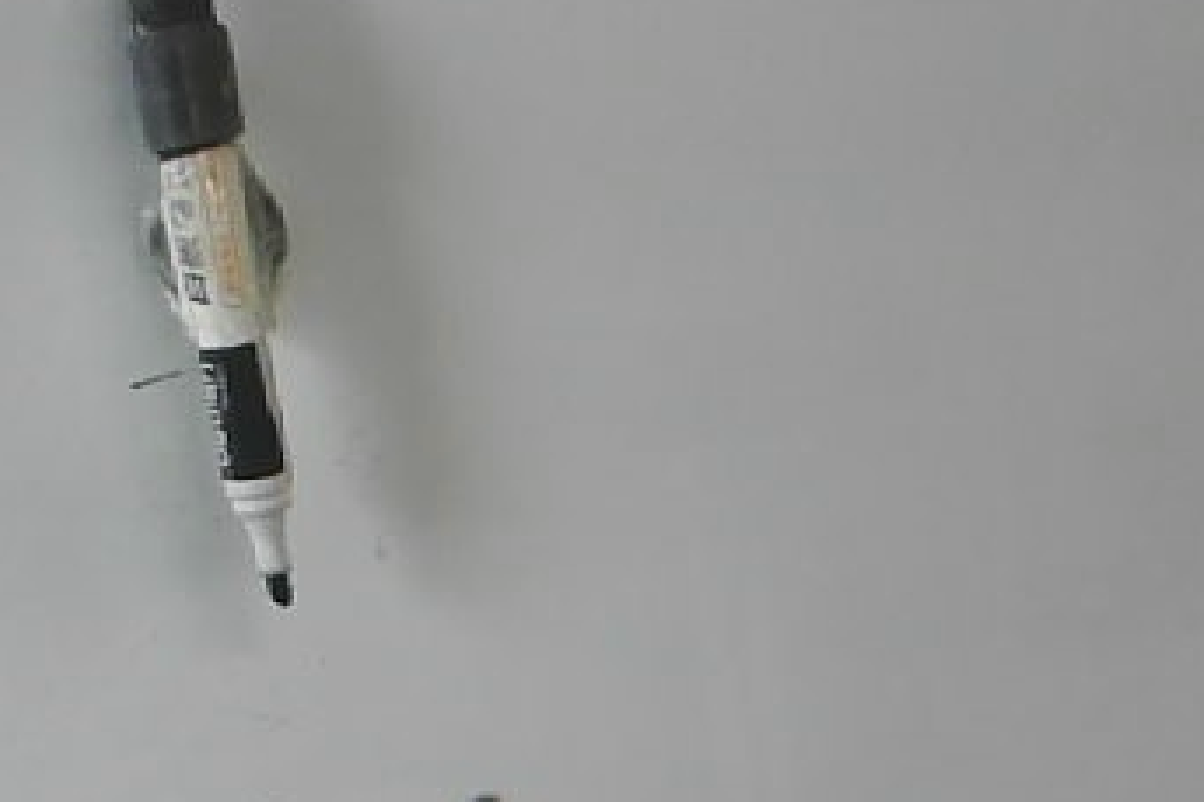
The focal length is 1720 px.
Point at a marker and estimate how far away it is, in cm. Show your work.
Position in the image: (215, 211)
Edges: (171, 273), (278, 256)
Apparent size = √((278 − 171)² + (273 − 256)²) = 108 px
Real size ≈ 2.2 cm
Distance from the camera = focal length × real size ÷ apparent size = 1720 × 2.2 ÷ 108 = 35.0 cm
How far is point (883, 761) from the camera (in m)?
0.440
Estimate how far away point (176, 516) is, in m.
0.389
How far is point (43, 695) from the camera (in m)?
0.399
